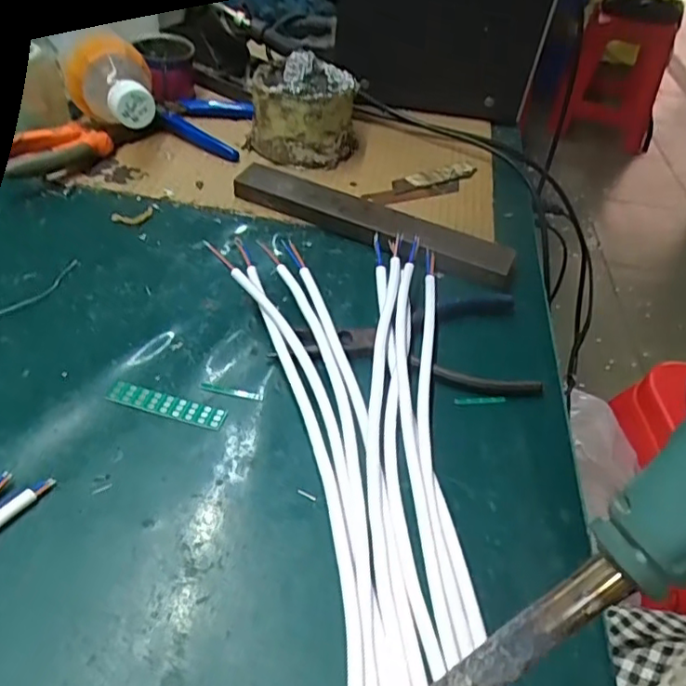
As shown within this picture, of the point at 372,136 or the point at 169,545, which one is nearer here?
the point at 169,545

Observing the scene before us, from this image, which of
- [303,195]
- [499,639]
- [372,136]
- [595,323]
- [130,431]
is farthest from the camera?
[595,323]

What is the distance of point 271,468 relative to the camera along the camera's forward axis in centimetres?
29.9

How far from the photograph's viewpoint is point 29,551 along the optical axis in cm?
25.8

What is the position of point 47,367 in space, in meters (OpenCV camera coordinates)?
(-0.158, 0.013, 0.331)

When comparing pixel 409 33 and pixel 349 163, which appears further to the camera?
pixel 409 33

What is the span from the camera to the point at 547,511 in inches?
11.55

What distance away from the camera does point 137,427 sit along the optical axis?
0.310 m

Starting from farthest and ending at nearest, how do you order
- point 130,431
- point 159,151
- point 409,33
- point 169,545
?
1. point 409,33
2. point 159,151
3. point 130,431
4. point 169,545

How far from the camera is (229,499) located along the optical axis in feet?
0.933

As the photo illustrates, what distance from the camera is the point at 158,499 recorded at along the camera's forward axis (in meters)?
0.282

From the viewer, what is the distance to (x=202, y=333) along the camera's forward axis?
36.5 cm

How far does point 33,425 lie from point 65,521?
0.060 meters

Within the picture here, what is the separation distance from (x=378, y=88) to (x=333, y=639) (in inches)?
26.06

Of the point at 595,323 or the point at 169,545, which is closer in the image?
the point at 169,545

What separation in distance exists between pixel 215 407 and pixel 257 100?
0.905ft

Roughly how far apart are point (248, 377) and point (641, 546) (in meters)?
0.220

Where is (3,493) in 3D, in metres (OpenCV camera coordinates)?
(-0.153, 0.067, 0.277)

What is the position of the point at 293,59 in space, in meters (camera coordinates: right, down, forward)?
(-0.039, -0.223, 0.487)

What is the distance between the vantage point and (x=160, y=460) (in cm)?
29.7

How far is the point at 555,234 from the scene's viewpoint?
666 millimetres

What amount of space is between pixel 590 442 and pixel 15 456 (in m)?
0.566
